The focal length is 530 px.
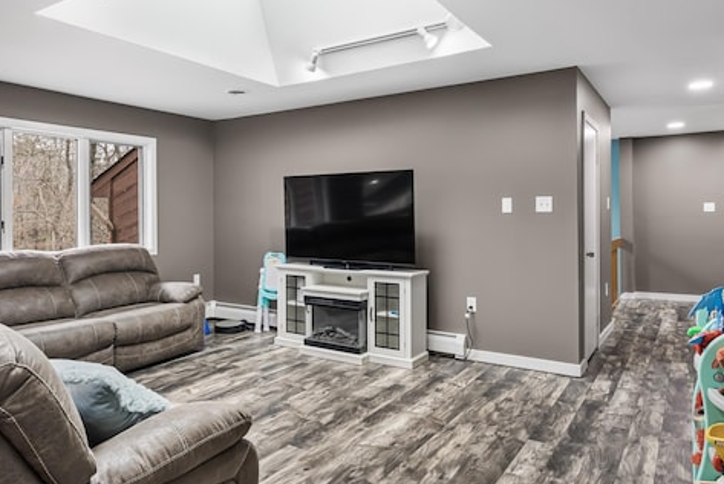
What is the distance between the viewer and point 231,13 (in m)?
3.87

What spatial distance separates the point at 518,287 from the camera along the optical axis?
4.39 metres

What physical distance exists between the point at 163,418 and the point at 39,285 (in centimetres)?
326

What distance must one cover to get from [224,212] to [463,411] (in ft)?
12.5

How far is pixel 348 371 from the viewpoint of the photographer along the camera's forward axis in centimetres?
429

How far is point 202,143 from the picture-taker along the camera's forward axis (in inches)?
239

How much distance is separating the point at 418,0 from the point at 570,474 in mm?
2977

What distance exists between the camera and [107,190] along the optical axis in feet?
17.1

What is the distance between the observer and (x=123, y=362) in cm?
404

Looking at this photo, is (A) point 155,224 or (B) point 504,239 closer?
(B) point 504,239

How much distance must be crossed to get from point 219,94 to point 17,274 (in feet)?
7.42

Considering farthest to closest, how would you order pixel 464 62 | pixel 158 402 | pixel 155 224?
pixel 155 224 → pixel 464 62 → pixel 158 402

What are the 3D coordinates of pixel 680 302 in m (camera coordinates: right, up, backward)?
(4.37, -0.82, -7.59)

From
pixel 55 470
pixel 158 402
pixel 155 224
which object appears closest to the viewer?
pixel 55 470

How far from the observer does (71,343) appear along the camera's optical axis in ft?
12.0

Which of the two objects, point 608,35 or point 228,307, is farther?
point 228,307

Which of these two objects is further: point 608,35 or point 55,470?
point 608,35

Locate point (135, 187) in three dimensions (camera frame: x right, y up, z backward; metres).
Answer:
(-2.42, 0.58, -5.46)

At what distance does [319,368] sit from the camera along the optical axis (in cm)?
435

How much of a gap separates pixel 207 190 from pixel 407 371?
3.33 meters

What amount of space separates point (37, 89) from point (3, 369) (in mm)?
4350

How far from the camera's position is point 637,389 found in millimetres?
3936

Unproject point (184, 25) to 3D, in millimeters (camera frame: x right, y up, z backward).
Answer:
(-1258, 1534, -3585)
